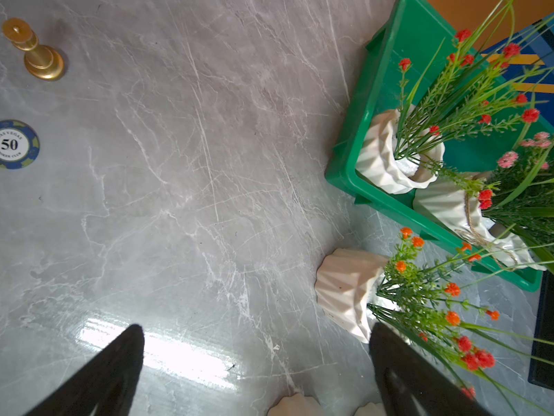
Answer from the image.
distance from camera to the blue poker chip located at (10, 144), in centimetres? 18.5 centimetres
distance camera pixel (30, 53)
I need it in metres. 0.173 metres
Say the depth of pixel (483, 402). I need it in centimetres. 41.7 centimetres
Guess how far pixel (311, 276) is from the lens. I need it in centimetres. 30.0 centimetres
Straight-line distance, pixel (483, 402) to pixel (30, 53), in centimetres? 72.5 centimetres
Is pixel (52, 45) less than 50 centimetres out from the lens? yes
